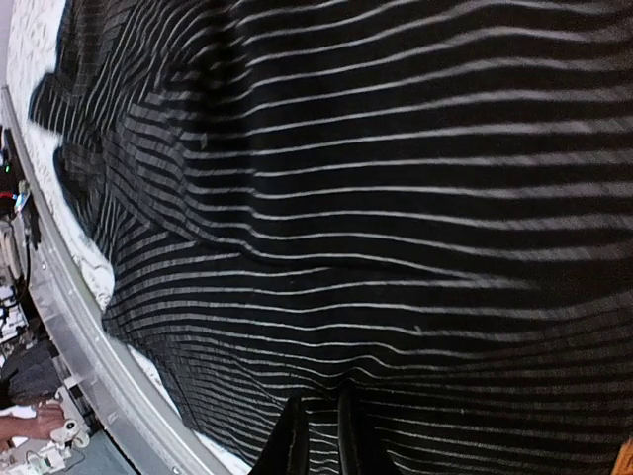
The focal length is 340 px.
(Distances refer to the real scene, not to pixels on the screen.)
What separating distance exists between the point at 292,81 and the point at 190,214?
5.8 centimetres

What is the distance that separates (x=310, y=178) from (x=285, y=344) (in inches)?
1.96

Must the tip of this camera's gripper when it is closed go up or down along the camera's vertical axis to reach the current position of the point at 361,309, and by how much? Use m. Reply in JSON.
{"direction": "up", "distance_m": 0.035}

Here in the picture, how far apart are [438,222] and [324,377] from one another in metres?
0.056

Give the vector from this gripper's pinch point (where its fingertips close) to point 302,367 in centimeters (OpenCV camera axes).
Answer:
(-0.6, -1.3, 0.2)

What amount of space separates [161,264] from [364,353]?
9.1 cm

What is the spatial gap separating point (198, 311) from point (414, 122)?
3.95 inches

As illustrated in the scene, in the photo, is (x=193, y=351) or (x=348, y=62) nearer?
(x=348, y=62)

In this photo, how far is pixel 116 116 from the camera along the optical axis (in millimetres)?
130

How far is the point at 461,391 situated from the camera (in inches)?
2.72

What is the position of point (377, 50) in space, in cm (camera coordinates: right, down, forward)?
(1.2, -3.7, 6.1)

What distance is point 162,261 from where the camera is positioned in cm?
12.7

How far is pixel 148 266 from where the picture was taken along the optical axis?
135 millimetres

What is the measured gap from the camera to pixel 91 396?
1.523 ft

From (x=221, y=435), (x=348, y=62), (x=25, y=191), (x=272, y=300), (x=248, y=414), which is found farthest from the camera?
(x=25, y=191)

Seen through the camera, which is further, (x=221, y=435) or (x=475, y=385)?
(x=221, y=435)

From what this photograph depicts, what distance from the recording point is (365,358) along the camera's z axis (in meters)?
0.082

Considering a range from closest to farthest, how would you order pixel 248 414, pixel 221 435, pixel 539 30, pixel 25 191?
pixel 539 30, pixel 248 414, pixel 221 435, pixel 25 191

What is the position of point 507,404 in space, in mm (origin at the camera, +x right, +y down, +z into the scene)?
(43, 39, 62)

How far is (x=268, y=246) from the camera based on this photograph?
91 mm

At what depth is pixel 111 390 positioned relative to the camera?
0.959ft

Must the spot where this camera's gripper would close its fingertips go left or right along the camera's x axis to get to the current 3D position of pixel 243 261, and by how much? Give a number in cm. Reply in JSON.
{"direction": "left", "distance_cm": 2.3}

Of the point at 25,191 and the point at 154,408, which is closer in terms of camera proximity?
the point at 154,408

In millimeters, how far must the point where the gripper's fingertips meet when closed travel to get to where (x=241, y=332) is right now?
36

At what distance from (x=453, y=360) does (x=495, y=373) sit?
0.010 m

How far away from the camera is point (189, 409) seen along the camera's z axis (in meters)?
0.159

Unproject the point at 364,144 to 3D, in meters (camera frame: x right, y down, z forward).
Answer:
(0.010, -0.019, 0.069)
